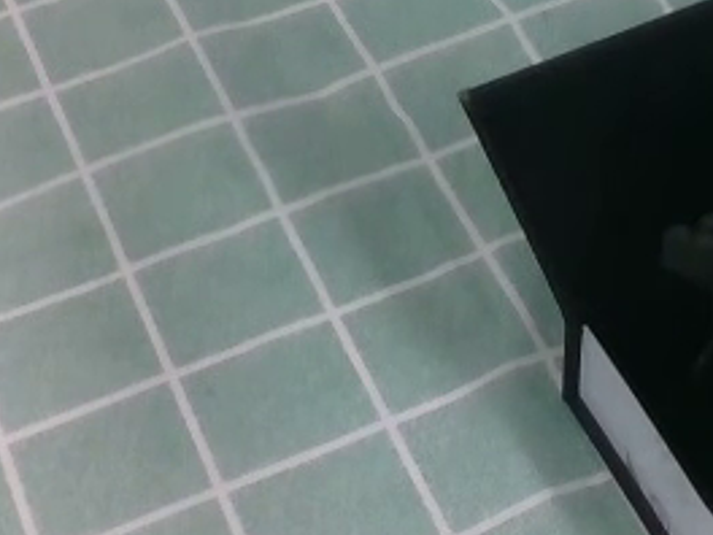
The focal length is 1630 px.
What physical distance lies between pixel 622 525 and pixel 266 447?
94 millimetres

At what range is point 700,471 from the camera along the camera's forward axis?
0.363 metres

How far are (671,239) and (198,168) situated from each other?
0.518ft

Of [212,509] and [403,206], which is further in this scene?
[403,206]

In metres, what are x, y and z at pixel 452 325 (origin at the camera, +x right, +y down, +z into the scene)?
(0.026, 0.016, 0.444)

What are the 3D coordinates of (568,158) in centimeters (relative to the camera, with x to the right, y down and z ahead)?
(5.3, -2.8, 40.8)

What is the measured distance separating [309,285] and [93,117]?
9.5cm

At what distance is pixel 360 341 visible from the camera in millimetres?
443

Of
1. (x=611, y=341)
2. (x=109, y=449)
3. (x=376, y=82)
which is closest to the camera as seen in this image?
(x=611, y=341)

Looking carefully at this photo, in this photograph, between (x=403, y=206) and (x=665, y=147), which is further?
(x=403, y=206)

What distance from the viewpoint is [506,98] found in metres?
0.416

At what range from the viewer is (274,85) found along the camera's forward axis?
50.3 centimetres

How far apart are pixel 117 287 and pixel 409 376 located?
88mm

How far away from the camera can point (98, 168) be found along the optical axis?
1.600 ft

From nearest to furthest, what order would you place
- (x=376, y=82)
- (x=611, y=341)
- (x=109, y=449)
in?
(x=611, y=341) < (x=109, y=449) < (x=376, y=82)

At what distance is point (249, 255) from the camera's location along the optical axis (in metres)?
0.464

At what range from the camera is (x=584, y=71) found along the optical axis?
0.418 m

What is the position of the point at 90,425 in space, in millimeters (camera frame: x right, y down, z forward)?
(-70, 42, 435)

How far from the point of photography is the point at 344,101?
0.496m

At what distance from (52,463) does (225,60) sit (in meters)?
0.147

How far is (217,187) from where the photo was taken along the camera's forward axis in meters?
0.480

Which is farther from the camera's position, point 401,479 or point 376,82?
point 376,82

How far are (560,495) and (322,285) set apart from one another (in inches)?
3.66
